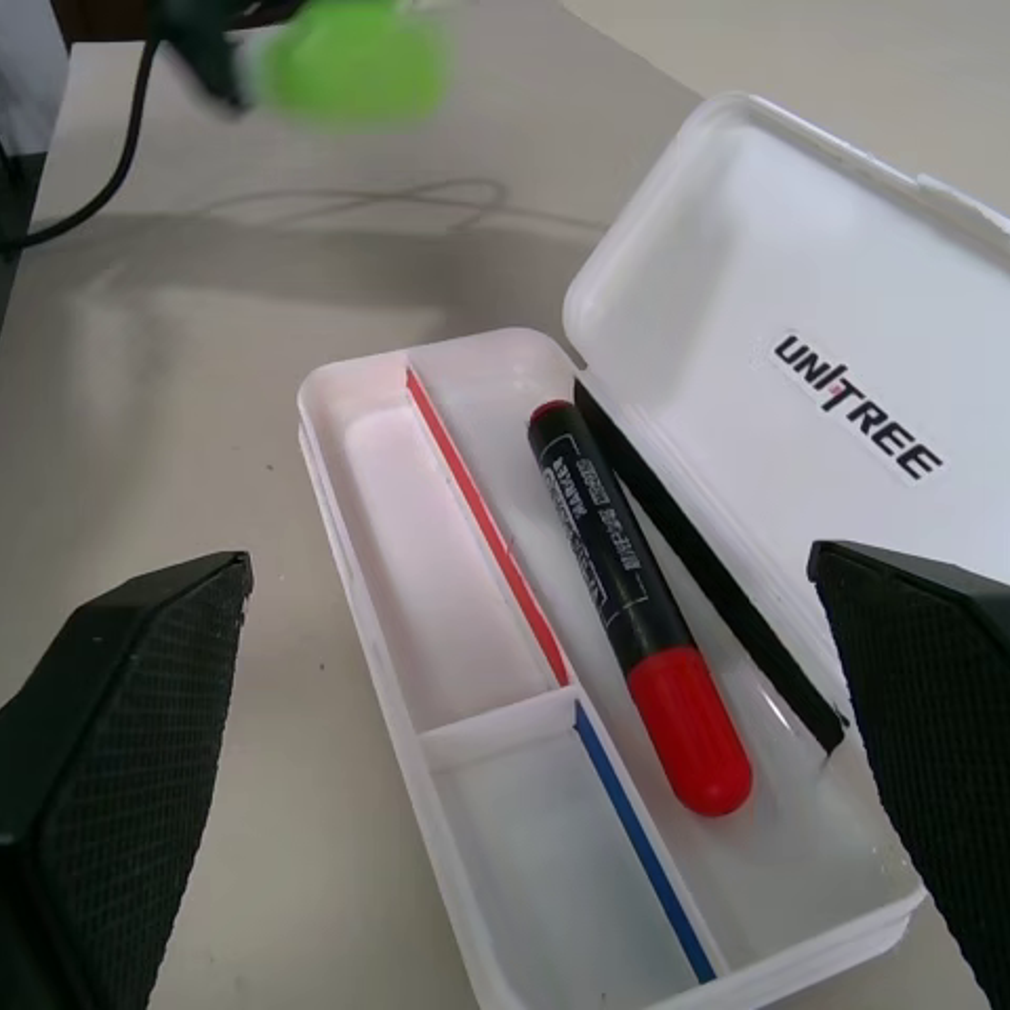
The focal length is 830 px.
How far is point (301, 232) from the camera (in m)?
0.37
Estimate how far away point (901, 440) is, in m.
0.18
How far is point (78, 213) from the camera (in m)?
0.38
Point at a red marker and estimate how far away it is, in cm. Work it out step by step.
Location: (634, 602)
Endpoints: (601, 625), (670, 594)
Size in pixels = √((670 - 601)² + (625 - 594)²) = 76 px
Physical size ≈ 1.7 cm
Distance = focal length · physical size / size in pixels = 830 · 1.7 / 76 = 18.6 cm
